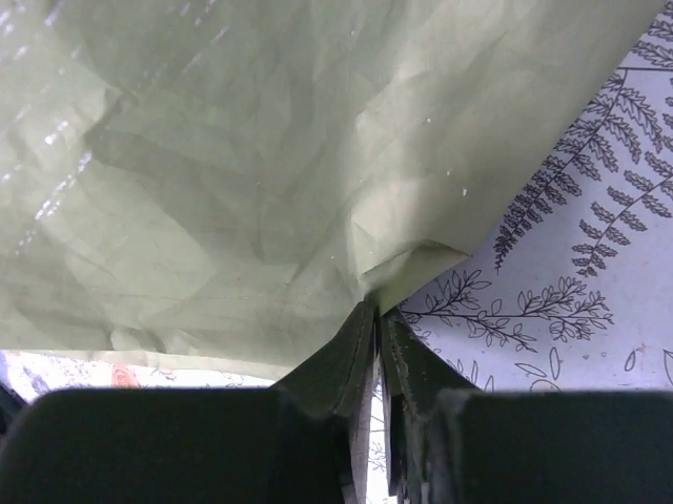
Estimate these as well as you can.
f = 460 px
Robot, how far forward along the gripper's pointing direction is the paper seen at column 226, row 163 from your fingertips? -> Approximately 5.6 cm.
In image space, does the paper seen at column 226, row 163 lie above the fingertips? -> Yes.
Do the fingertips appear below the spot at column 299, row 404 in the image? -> No.
